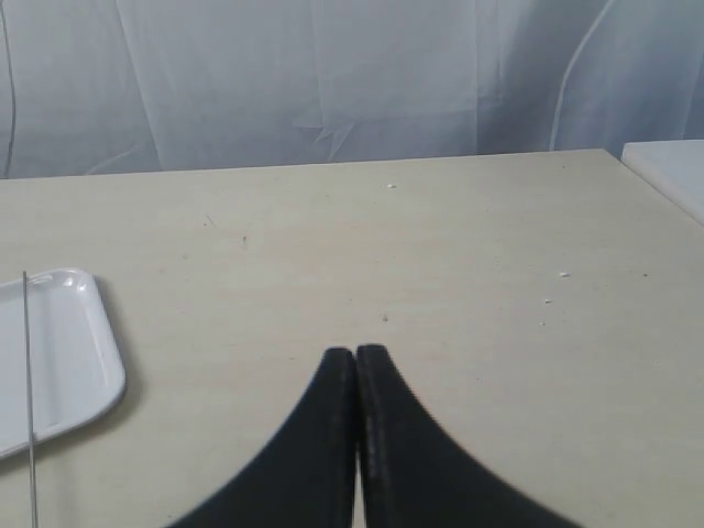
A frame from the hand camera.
Using depth, how far is point (314, 84) from point (460, 210)?
Answer: About 32.1 cm.
Estimate depth: point (314, 84).
Answer: Looks like 76.6 cm.
Assess if point (351, 25) is at a larger distance from the camera than point (406, 197).
Answer: Yes.
From the camera, how far is point (77, 152)?
Answer: Its depth is about 82.3 cm.
Can you tell how far point (274, 355) is from the camera?
Answer: 39.0 cm.
Hey, which is nearer the camera, point (161, 34) or point (460, 210)?
Answer: Point (460, 210), it seems.
